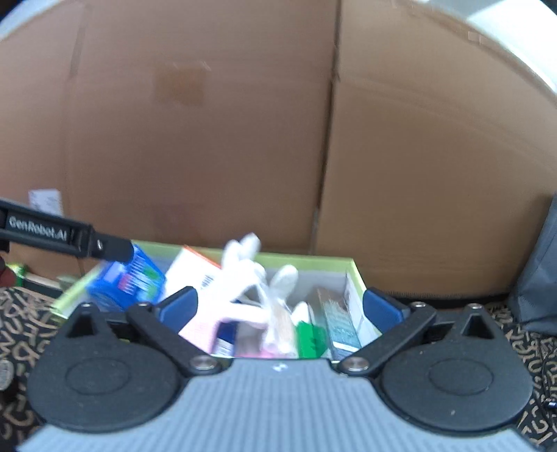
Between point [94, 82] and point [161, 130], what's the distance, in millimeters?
About 131 mm apart.

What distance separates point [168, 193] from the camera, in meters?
Around 0.27 m.

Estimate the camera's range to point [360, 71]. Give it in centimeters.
Depth: 21 cm.

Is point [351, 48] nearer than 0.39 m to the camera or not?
Yes.

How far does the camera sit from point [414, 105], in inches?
The camera is 9 in from point [414, 105].

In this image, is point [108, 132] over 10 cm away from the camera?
Yes.

